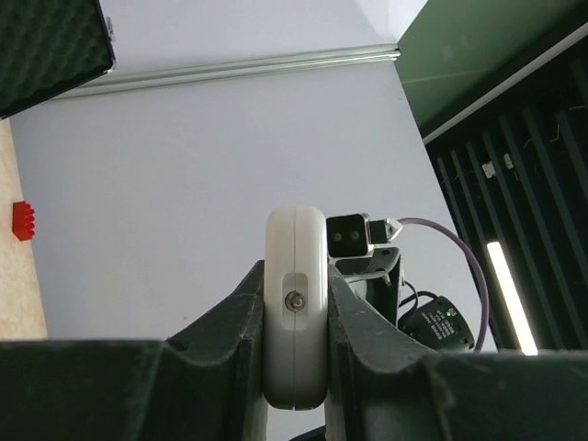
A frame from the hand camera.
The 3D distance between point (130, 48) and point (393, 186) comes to 674 millimeters.
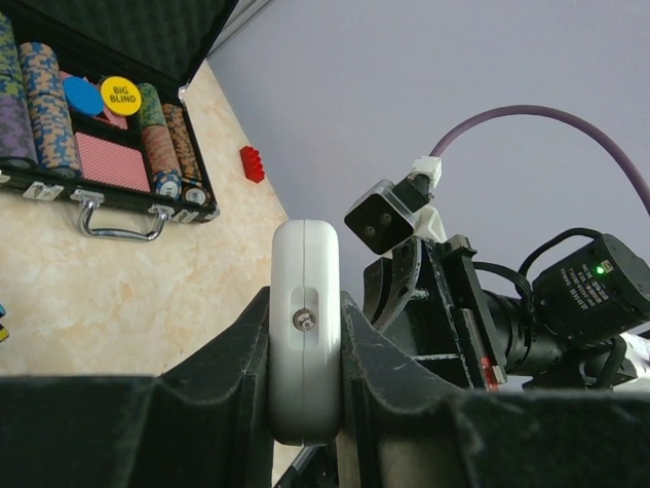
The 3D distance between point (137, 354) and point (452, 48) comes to 681 millimeters.
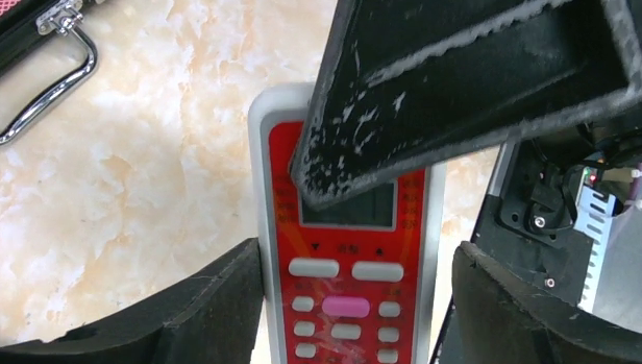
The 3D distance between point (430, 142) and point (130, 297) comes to 281 millimeters.
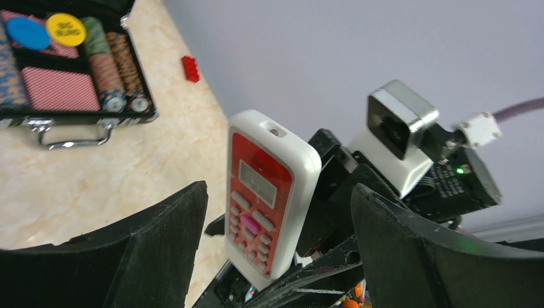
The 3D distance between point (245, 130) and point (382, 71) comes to 615 millimeters.
